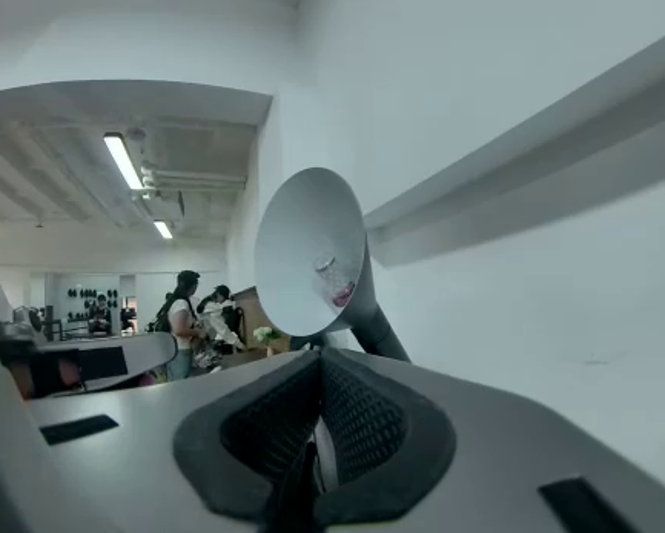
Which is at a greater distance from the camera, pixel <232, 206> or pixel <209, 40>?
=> It's pixel <232, 206>.
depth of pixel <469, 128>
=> Estimated at 342 millimetres.
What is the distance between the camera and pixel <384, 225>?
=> Around 794 millimetres.
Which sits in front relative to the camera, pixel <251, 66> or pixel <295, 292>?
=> Pixel <295, 292> sits closer.
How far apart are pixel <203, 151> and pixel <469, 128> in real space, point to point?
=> Looks like 3100 millimetres.
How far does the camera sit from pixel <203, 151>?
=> Looks like 2484 millimetres.
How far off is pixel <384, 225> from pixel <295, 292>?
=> Best guess: 614 millimetres.
